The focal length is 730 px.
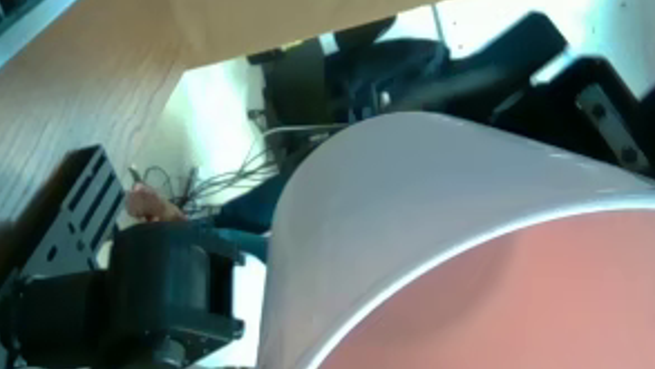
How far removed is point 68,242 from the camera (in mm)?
543

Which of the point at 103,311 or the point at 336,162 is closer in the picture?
the point at 336,162

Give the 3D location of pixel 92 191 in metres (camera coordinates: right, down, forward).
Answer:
(-0.199, 0.006, 0.597)

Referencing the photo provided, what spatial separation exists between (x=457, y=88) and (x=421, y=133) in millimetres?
168

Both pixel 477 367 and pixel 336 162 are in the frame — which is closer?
pixel 336 162

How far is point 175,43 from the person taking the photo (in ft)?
2.957

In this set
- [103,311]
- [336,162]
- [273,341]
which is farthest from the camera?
[103,311]

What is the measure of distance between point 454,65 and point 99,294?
25.8 cm

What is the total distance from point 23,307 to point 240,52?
0.558m

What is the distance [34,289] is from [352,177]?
15.13 inches

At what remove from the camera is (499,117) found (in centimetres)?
30.5

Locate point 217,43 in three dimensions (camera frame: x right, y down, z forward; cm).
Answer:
(-14.4, -18.3, 93.0)

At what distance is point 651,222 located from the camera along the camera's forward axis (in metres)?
0.124

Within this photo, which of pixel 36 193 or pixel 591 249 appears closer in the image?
pixel 591 249

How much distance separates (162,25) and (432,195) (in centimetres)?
82.7

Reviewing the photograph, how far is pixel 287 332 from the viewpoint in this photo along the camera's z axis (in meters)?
0.091

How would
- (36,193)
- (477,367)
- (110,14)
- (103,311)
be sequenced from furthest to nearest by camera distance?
(110,14)
(36,193)
(103,311)
(477,367)

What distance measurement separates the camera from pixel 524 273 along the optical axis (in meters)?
0.150

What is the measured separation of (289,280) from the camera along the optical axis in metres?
0.105

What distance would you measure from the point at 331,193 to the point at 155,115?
0.711m

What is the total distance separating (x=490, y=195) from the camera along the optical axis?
0.088m

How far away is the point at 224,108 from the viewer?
9.852ft

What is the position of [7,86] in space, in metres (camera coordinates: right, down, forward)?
(-0.248, -0.076, 0.536)
